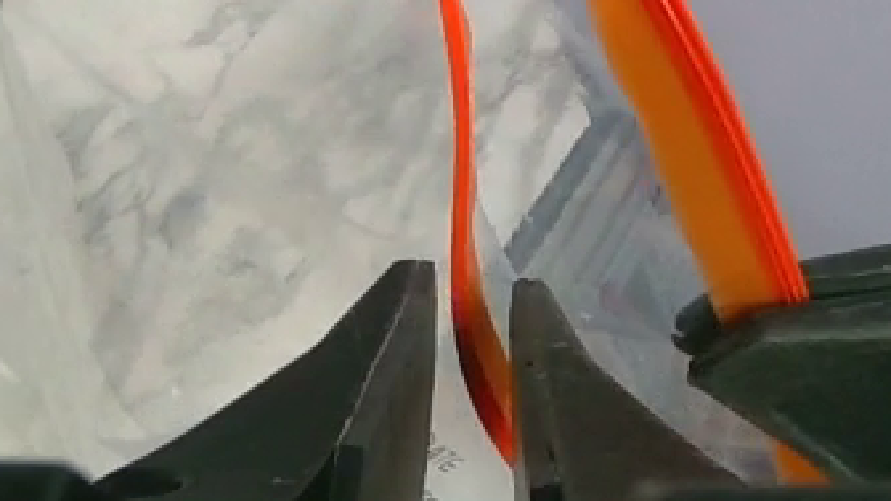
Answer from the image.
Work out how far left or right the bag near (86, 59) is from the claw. left 14.2 cm
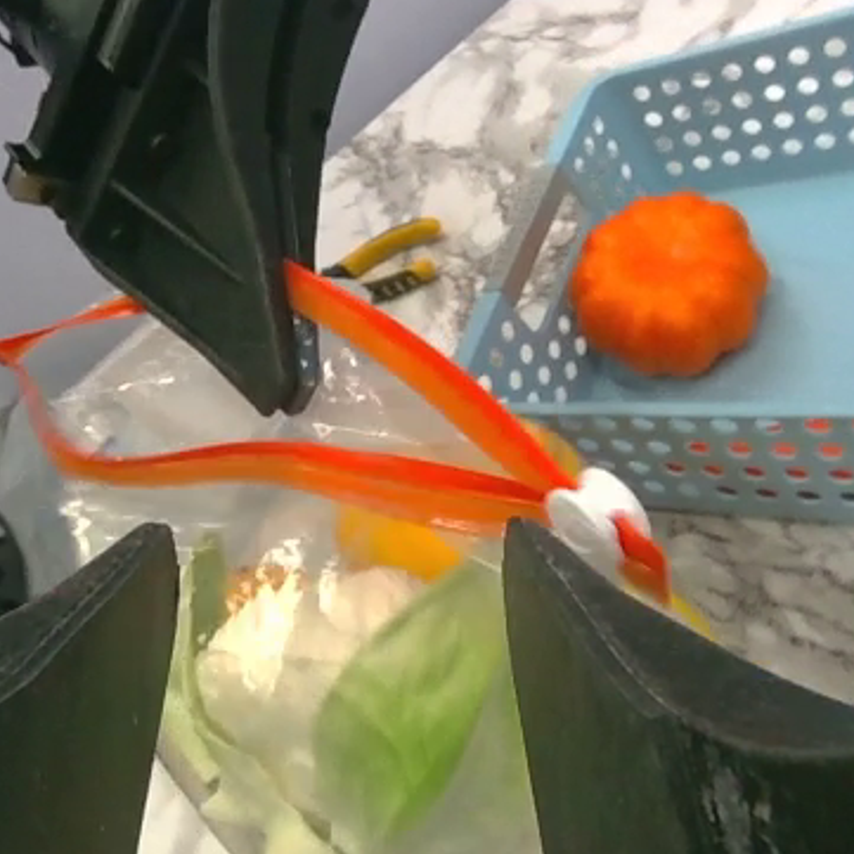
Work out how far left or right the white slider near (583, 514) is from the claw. right 4.6 cm
